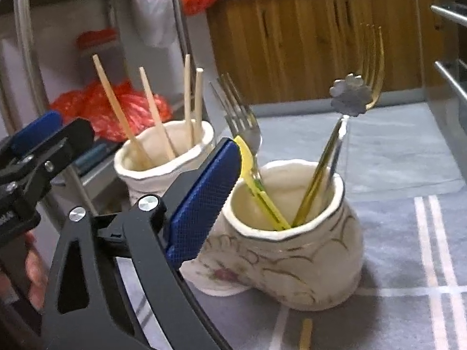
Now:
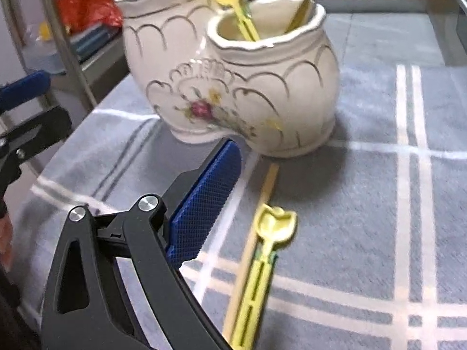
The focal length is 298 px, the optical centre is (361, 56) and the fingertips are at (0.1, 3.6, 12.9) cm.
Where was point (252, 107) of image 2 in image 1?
[282, 283]
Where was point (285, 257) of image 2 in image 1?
out of view
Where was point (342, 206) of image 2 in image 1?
out of view
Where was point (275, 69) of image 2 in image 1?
[302, 252]
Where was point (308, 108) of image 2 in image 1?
[337, 276]
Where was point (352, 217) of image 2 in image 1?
out of view
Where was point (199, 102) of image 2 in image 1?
[223, 270]
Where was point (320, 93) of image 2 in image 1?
[347, 261]
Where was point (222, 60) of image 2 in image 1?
[245, 243]
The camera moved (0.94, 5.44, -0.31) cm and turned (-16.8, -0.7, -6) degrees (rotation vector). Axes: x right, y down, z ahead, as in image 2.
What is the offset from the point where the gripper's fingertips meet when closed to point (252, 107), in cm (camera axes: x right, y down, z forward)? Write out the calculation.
Match in image 1: (282, 283)
Lens distortion: too large to triangulate
Estimated depth: about 17.0 cm
Right of the camera: about -6.6 cm
Down from the camera: about 3.1 cm
From the fingertips = (right, down, depth) - fingertips = (-6.6, 3.1, 17.0) - (0.1, 3.6, 12.9) = (-6.7, -0.5, 4.1) cm
Would closing now pinch that exact spot? no
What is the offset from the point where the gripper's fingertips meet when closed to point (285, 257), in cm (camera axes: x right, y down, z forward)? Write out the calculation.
Match in image 1: out of view, so can't triangulate
Estimated depth: about 13.9 cm
Right of the camera: about -4.4 cm
Down from the camera: about 11.6 cm
From the fingertips = (right, down, depth) - fingertips = (-4.4, 11.6, 13.9) - (0.1, 3.6, 12.9) = (-4.5, 8.0, 1.0) cm
Would closing now pinch that exact spot? no
